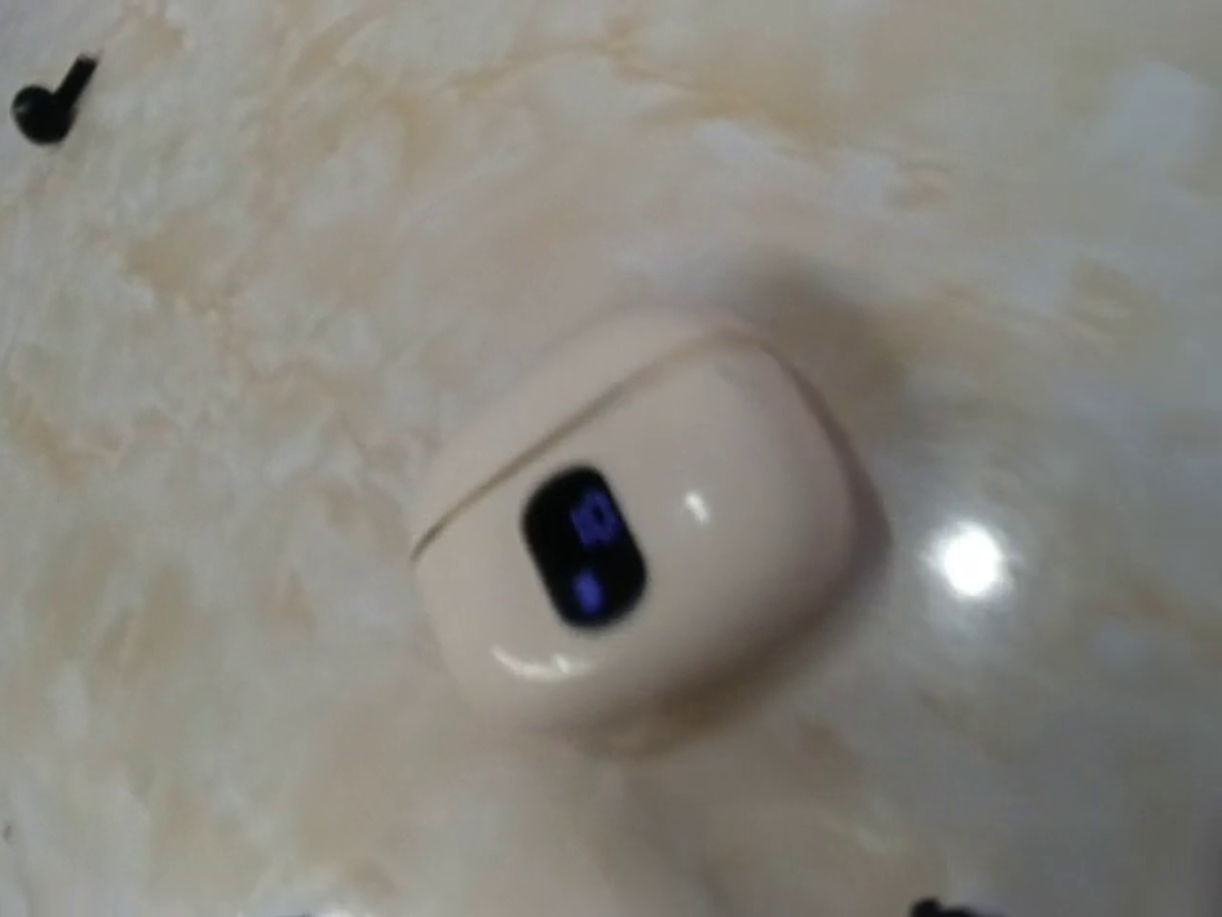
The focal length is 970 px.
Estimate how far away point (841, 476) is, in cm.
10.5
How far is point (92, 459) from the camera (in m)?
0.206
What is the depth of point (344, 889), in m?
0.140
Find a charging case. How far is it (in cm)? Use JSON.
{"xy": [638, 524], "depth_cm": 10.3}
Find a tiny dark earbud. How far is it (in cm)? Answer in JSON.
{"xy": [44, 113], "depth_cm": 25.7}
